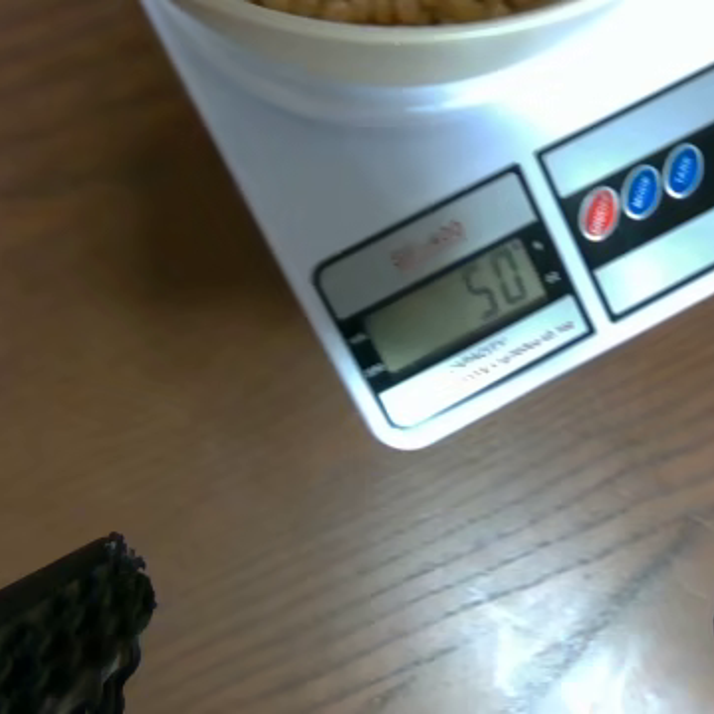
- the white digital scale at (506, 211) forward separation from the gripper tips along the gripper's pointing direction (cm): 11.5
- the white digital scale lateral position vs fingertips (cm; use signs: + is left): -2.1
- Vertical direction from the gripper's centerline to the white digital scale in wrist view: up
